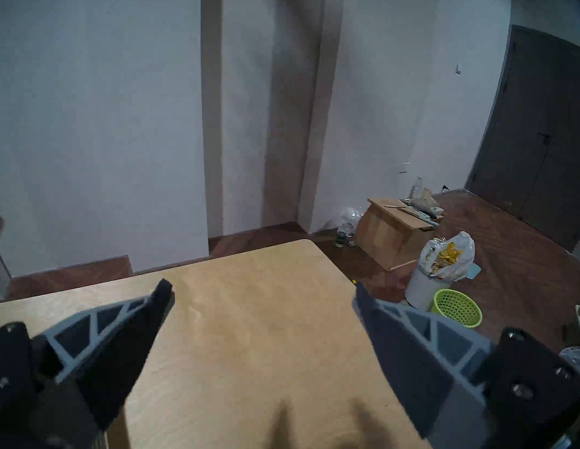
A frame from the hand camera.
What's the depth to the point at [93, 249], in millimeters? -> Approx. 1492 millimeters
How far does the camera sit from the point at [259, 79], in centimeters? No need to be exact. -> Approx. 152 centimeters
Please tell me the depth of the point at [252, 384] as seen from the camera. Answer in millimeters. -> Approx. 367 millimeters
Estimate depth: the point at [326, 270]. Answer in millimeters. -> Approx. 601 millimeters
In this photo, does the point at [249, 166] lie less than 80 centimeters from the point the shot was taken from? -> No
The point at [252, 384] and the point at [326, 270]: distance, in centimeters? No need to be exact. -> Approx. 30 centimeters
